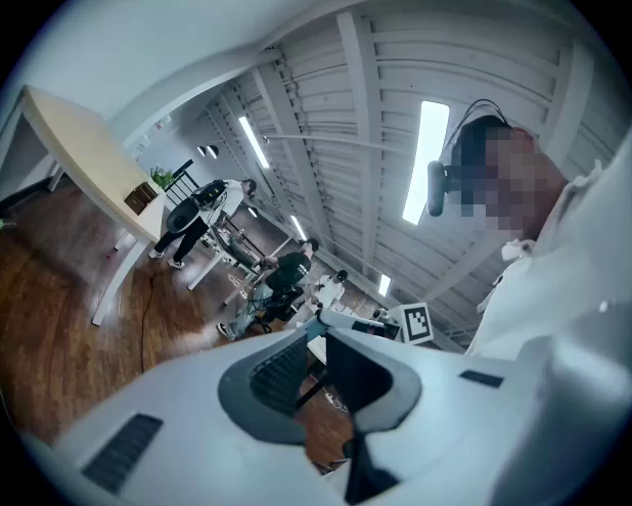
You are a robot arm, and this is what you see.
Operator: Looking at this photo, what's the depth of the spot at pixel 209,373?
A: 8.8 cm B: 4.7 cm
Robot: B
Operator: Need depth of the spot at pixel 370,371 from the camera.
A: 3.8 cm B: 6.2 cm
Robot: B
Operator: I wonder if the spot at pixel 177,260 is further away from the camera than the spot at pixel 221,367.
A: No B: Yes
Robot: B
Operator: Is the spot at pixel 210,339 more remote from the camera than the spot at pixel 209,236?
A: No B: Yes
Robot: A
